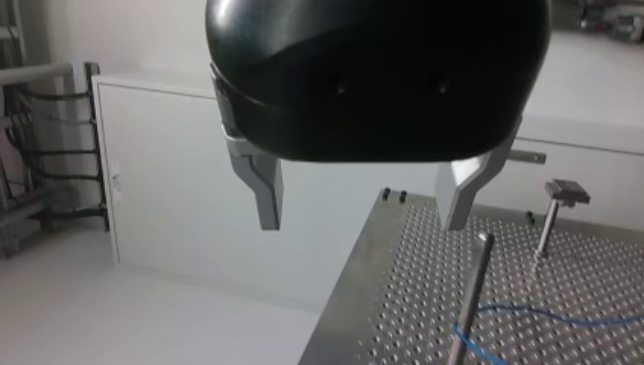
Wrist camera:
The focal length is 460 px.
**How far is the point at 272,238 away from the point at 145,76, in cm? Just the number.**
68

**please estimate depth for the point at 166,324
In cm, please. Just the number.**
146

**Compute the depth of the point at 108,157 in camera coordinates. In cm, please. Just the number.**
155

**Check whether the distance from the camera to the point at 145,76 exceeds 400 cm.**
No.

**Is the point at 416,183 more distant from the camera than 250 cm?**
No.

